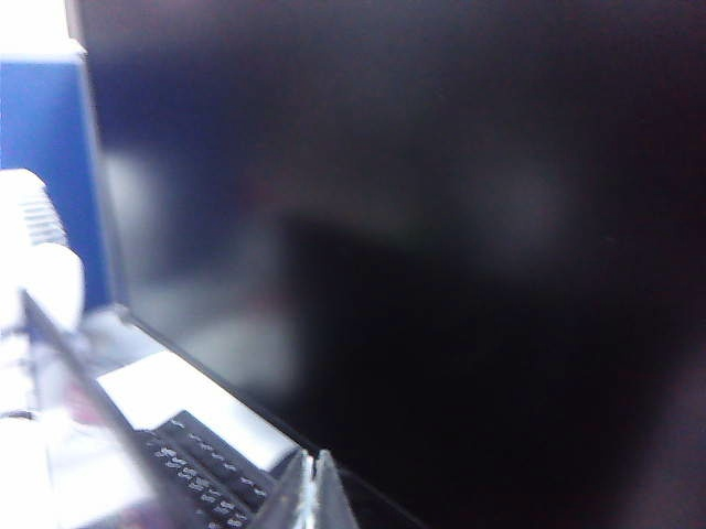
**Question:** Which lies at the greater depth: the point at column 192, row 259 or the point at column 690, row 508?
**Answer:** I'd go with the point at column 192, row 259.

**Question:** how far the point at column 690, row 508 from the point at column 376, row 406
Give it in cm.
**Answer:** I'd say 16.7 cm.

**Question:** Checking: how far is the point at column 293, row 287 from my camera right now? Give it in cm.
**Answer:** Approximately 33.4 cm.

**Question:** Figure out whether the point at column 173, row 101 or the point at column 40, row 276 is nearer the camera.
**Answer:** the point at column 173, row 101

